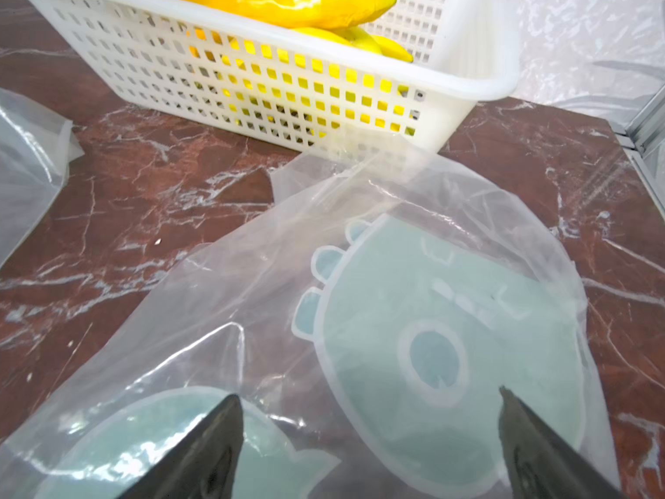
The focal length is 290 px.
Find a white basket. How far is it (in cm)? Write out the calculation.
Location: (275, 85)
Endpoints: (87, 63), (517, 63)
Size in the image = 517 - 87 = 430 px
Physical size ≈ 31.7 cm
Depth = focal length * physical size / size in the image = 290 * 31.7 / 430 = 21.4 cm
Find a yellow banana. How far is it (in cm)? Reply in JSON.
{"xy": [307, 1], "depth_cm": 21.8}
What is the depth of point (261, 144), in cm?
26.0
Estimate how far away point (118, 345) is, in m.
0.16
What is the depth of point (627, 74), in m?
0.38
